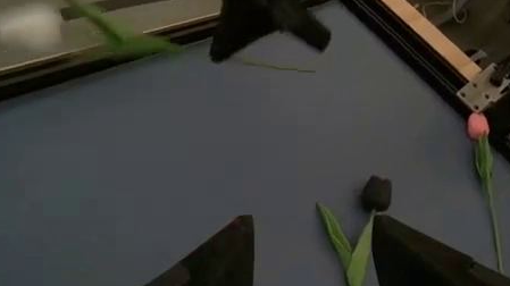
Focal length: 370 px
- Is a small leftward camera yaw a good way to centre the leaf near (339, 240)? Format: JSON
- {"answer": "no"}
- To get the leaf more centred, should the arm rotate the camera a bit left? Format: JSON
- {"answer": "no"}
